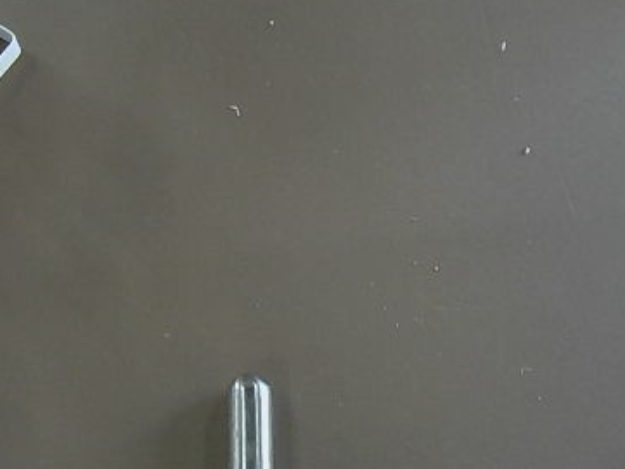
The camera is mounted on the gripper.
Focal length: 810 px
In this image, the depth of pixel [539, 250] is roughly 474 mm.
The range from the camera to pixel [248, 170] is 464 mm.
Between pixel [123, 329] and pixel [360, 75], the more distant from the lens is pixel [360, 75].
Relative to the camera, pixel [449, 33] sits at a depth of 510 mm.
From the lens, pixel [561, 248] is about 477 mm away.
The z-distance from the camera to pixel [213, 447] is 416 mm.
